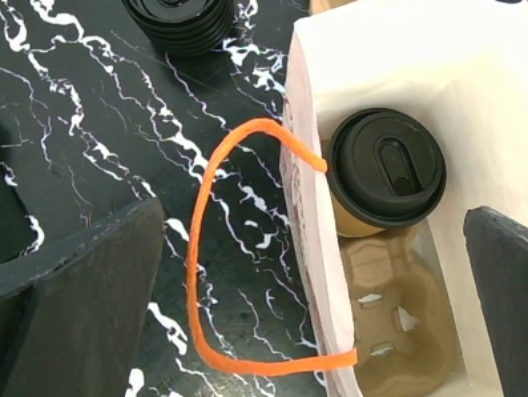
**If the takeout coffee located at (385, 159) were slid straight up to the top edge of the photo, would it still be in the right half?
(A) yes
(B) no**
(A)

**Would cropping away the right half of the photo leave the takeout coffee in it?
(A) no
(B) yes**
(A)

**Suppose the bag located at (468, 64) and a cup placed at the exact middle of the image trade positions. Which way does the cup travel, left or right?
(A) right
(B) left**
(A)

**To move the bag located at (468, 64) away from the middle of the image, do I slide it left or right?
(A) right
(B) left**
(A)

